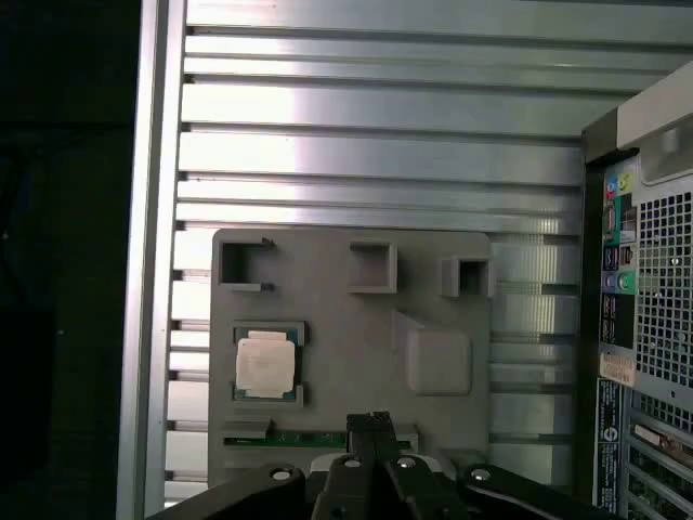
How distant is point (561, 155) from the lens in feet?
1.13

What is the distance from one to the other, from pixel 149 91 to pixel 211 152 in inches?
2.80

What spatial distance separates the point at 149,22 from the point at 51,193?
1.06 meters

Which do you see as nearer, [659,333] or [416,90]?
[659,333]

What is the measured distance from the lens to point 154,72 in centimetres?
34.6

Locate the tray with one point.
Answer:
(357, 324)

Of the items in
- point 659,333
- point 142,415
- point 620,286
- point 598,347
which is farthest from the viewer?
point 142,415

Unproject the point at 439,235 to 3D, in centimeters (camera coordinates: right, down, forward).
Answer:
(7.4, -2.3, 33.7)

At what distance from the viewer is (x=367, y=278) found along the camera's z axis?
33.5 centimetres

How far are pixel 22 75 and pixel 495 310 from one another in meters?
1.43

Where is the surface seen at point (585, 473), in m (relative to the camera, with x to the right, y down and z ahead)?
(0.184, 0.160, 0.324)

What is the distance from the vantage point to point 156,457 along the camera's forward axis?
0.34 meters

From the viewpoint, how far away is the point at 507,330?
34.1 centimetres

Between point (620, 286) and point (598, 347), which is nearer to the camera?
point (620, 286)

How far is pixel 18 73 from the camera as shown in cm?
117.5

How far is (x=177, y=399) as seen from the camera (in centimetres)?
34.1

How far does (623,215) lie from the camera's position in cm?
30.1

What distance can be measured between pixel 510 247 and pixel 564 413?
0.455ft
